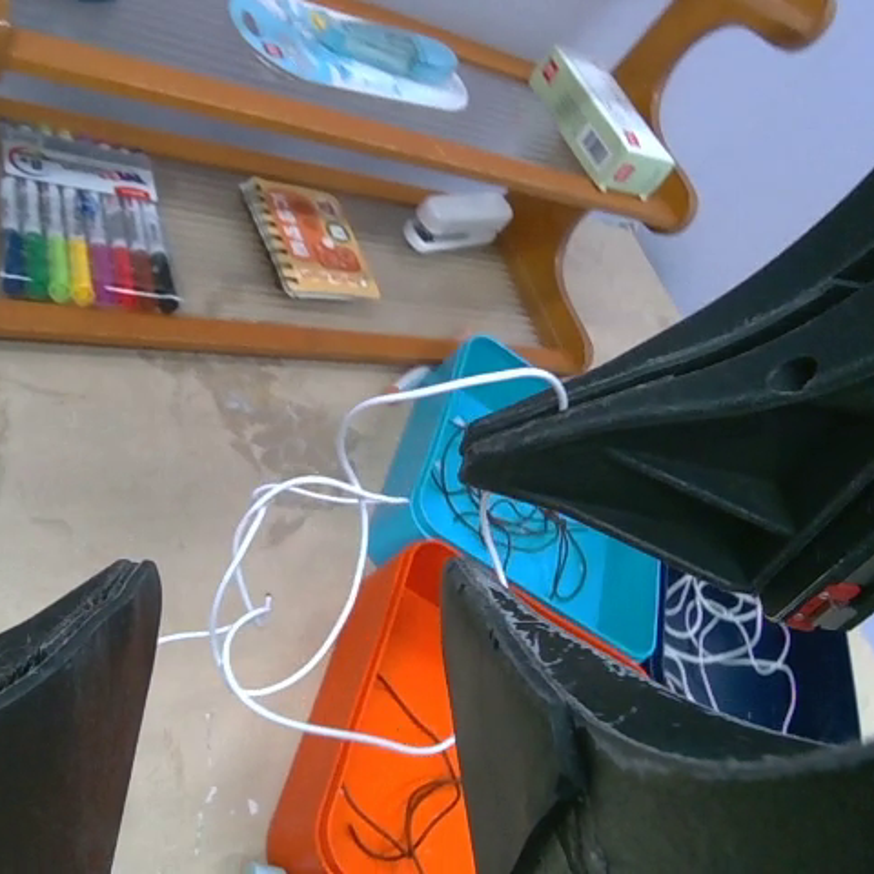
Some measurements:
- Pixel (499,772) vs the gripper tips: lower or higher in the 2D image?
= lower
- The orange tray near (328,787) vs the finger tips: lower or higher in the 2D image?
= lower
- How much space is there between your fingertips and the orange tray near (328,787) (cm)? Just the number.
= 23.6
